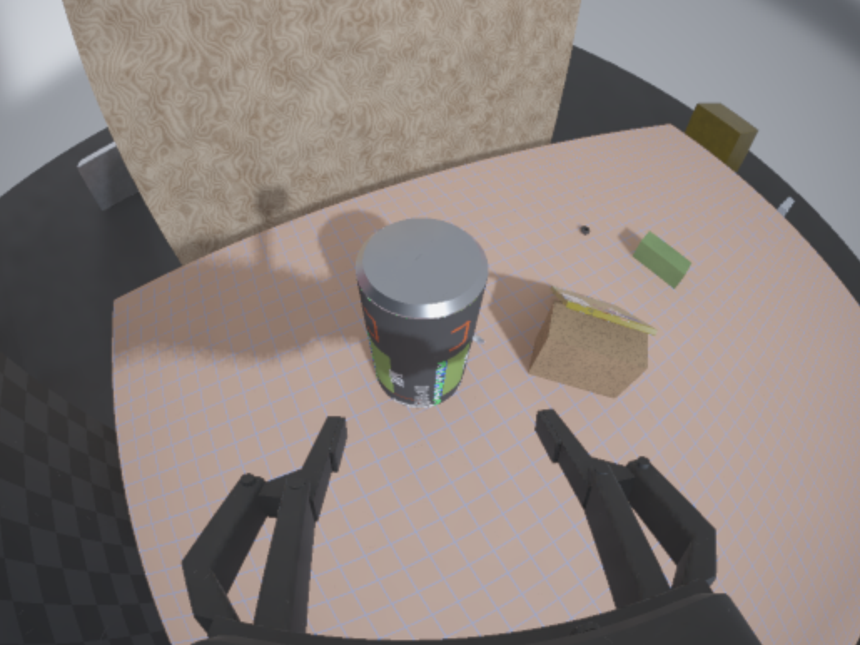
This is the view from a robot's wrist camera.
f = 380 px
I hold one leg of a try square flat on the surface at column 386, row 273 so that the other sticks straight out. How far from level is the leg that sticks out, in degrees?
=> 90°
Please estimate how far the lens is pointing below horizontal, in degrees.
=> 57°
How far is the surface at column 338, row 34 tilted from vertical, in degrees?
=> 0°
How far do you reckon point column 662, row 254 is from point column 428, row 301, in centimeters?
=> 29.5 centimetres
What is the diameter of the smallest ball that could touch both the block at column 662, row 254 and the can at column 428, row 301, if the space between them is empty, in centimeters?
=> 22.6 centimetres
